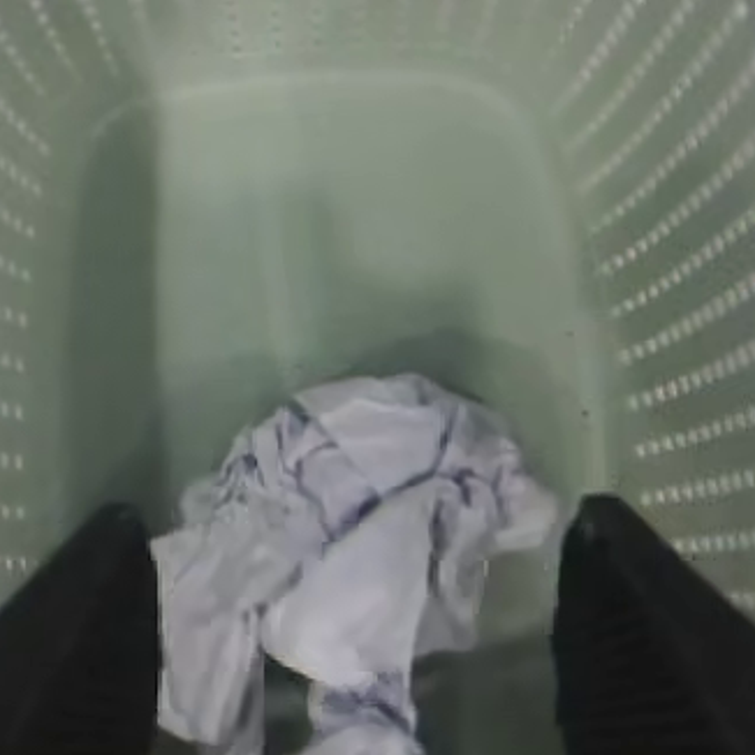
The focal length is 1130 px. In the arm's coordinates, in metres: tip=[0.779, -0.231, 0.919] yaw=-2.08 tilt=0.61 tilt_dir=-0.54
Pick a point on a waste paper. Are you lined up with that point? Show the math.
Waste paper: pixel (336, 582)
Going straight down, the gripper lands at: (331, 522)
Error right in the image ~ 0.001 m
Error up in the image ~ -0.011 m
Image right, in the arm's axes = (cos(yaw), sin(yaw)) = (cos(-2.08), sin(-2.08)) = (-0.487, -0.873)
Image up, in the arm's axes = (-sin(yaw), cos(yaw)) = (0.873, -0.487)
Move = error right * image right + error up * image up = 0.001 * (-0.487, -0.873) + (-0.011) * (0.873, -0.487) = (-0.010, 0.004) m
Goal = tip + move = (0.779, -0.231) + (-0.010, 0.004) = (0.769, -0.227) m
Distance to move = sqrt((-0.010)**2 + 0.004**2) = 0.011 m
Lined up (within 0.02 m)? 0.011 < 0.02, so yes
